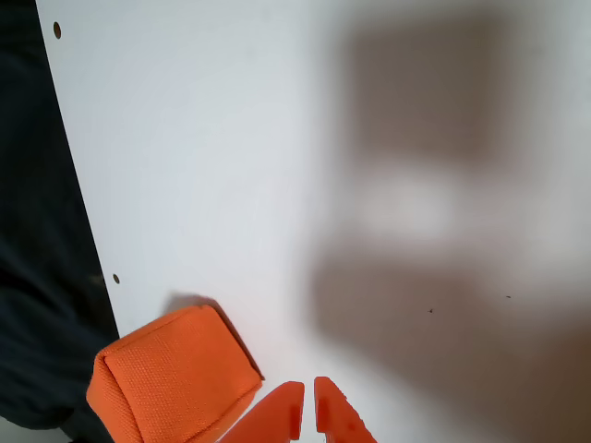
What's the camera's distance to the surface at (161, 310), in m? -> approximately 0.202 meters
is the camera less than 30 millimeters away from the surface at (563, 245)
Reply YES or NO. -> NO
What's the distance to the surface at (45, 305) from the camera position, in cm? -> approximately 33.6 centimeters
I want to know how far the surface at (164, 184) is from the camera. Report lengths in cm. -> approximately 15.3 centimeters
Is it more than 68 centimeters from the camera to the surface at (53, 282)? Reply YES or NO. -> NO
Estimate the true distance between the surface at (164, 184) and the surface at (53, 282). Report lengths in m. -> approximately 0.263 meters
